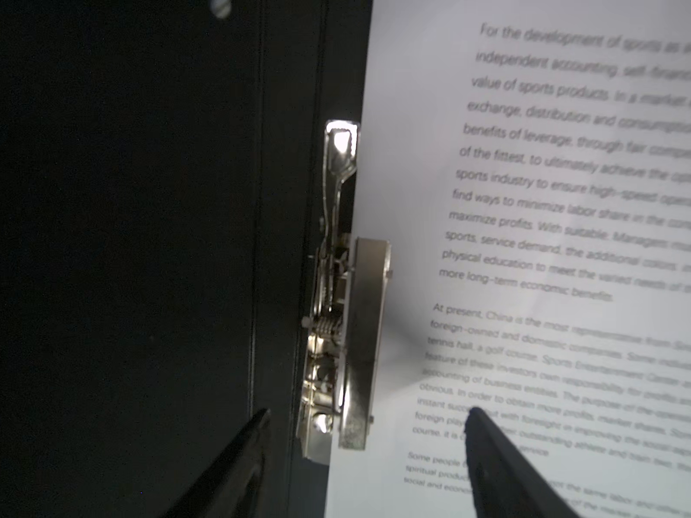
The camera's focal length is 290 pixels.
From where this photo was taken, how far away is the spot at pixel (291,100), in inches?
Approximately 4.0in.

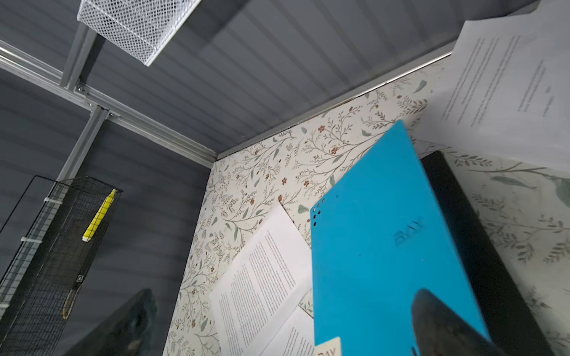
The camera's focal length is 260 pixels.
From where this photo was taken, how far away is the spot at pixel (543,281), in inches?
Approximately 10.7in.

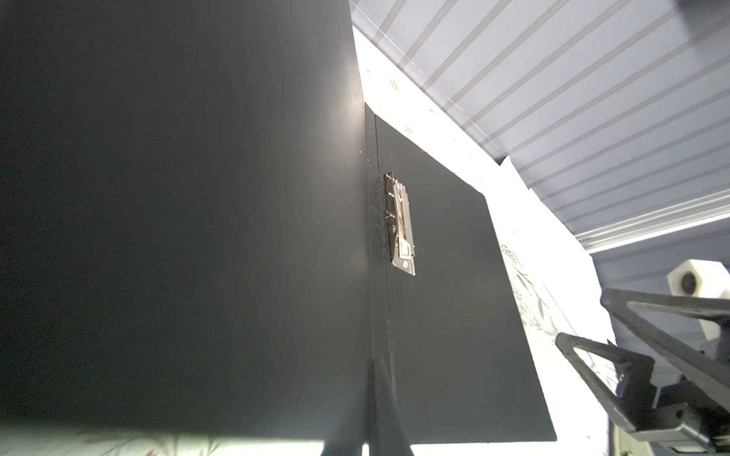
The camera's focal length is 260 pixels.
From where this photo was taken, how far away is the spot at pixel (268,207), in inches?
Approximately 4.8in.

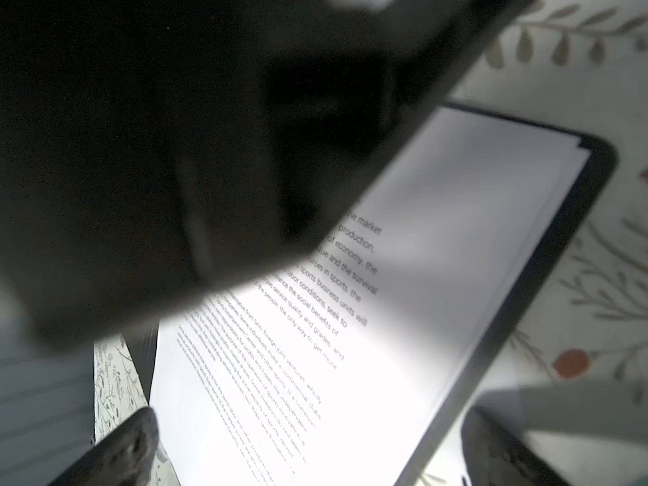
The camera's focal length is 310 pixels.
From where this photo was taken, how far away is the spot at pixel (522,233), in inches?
Approximately 3.4in.

